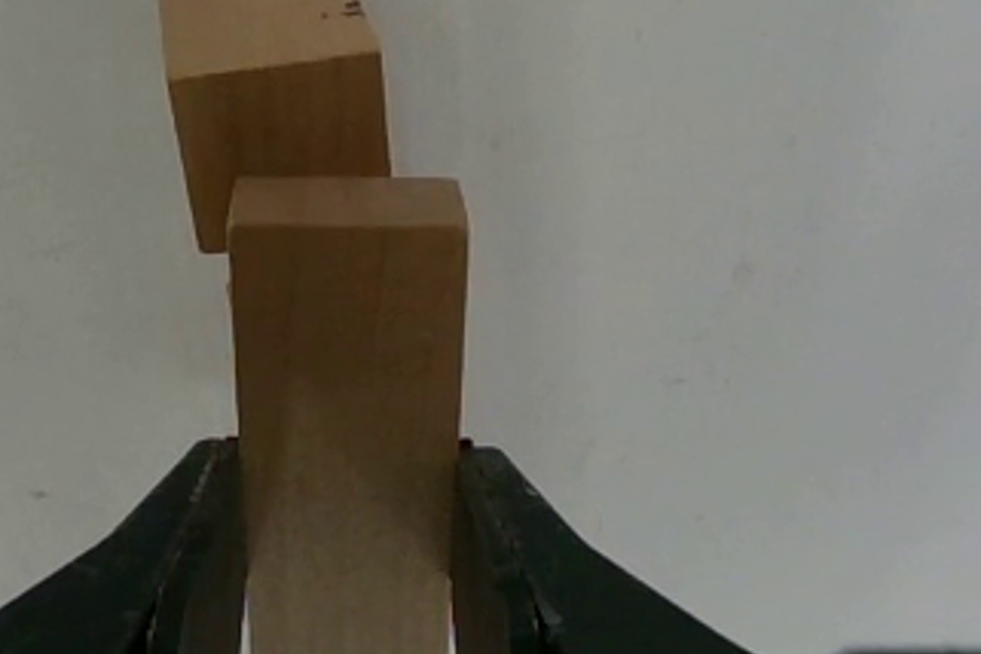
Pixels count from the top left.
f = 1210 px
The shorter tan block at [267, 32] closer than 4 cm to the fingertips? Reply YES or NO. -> NO
